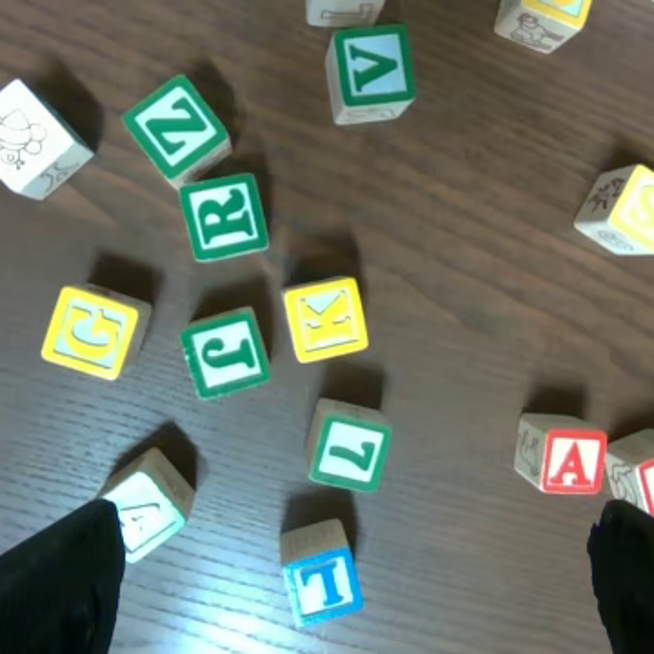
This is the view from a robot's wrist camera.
How far is the green block located at column 222, row 200 in front of your fingers, counting only the direction they point? Answer: About 0.156 m, forward only.
left or right of the gripper, the small cube located at column 322, row 584? Answer: Left, I think.
wrist view, how much up or down to line the jaws with the green block located at column 222, row 200? Answer: It's 0.016 m up.
Looking at the image, how far left or right of the fingertips is the green block located at column 222, row 200? Answer: Best guess: 0.050 m left.
